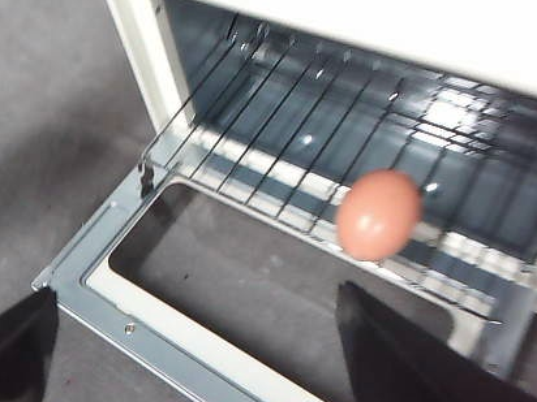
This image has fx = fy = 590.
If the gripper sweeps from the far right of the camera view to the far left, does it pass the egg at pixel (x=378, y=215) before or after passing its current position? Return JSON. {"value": "before"}
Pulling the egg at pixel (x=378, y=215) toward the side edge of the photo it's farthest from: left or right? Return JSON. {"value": "left"}
